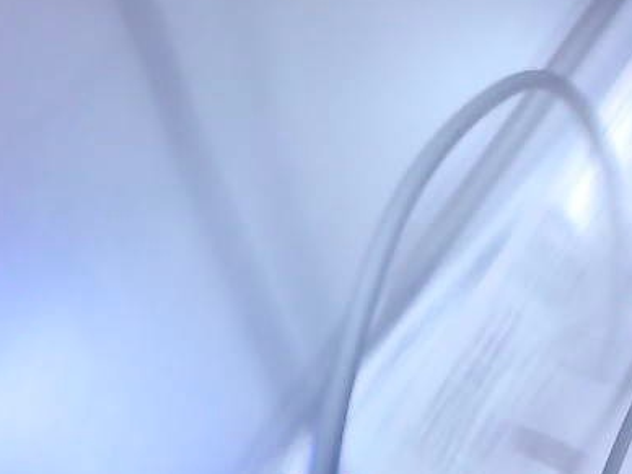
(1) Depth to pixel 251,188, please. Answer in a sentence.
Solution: In camera coordinates, pixel 251,188 has a depth of 25.0 centimeters.
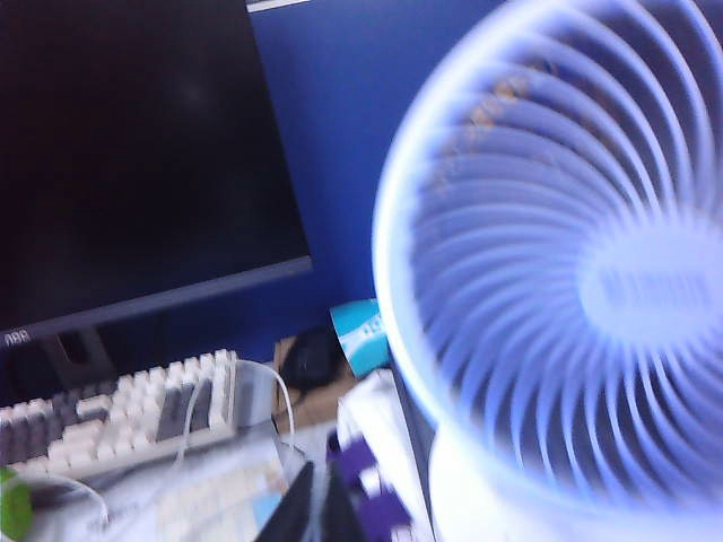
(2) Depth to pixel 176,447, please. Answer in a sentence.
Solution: In camera coordinates, pixel 176,447 has a depth of 54.9 centimeters.
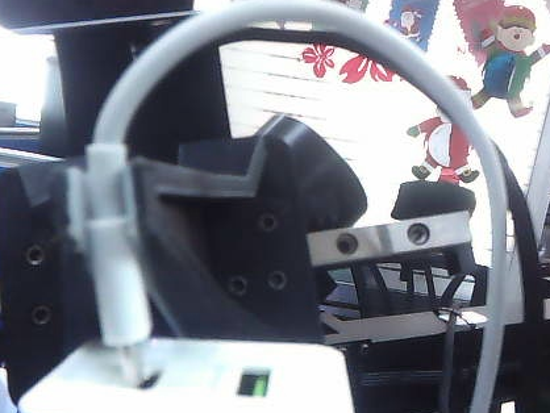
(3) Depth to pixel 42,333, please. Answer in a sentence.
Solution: In camera coordinates, pixel 42,333 has a depth of 15.0 centimeters.
